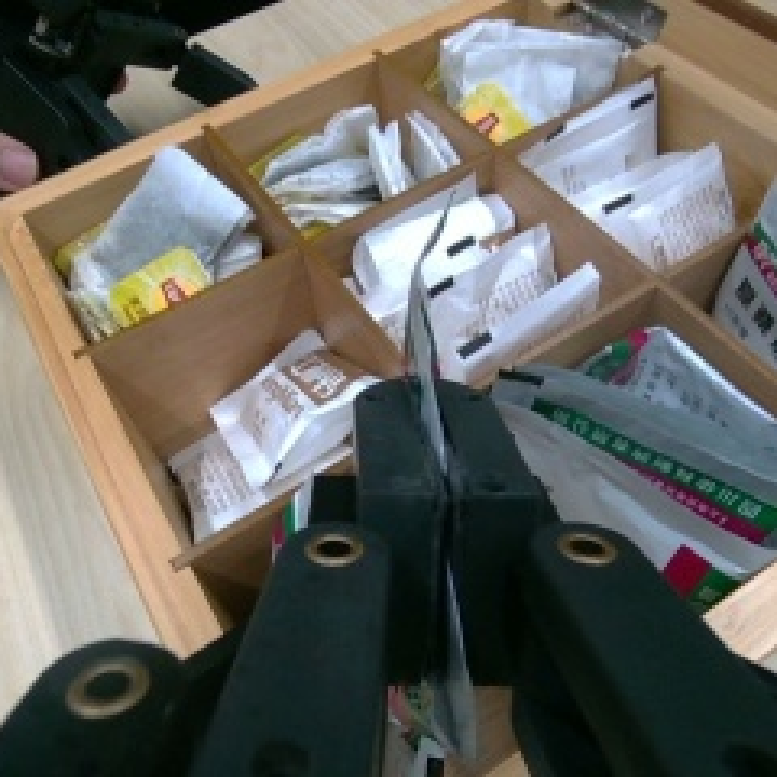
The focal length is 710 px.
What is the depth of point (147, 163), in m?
0.239
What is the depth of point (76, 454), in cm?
26.1
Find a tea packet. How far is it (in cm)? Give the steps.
Pixel: (283, 419)
Edges: (237, 457), (351, 362)
Size in the image = √((351 − 237)² + (457 − 362)²) = 148 px
True size ≈ 4.3 cm
Distance from the camera = focal length × true size ÷ size in the image = 710 × 4.3 ÷ 148 = 20.6 cm
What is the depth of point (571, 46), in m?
0.249
